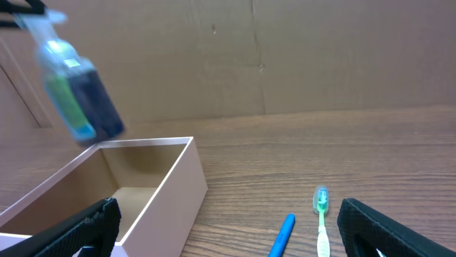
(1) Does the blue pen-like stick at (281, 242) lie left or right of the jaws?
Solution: The answer is right.
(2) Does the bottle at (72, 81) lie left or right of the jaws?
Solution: The answer is left.
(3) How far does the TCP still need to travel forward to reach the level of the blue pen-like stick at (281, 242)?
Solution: It's 0.118 m.
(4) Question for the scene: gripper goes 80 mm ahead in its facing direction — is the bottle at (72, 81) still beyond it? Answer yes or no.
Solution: Yes
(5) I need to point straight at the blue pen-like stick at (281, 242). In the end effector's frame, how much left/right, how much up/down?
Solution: Shift 0.064 m to the right and 0.162 m down.
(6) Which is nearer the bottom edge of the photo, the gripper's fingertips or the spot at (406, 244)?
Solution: The spot at (406, 244) is closer to the bottom edge than the gripper's fingertips.
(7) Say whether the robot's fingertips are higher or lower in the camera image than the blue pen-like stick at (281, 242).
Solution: The robot's fingertips are higher in the camera image.
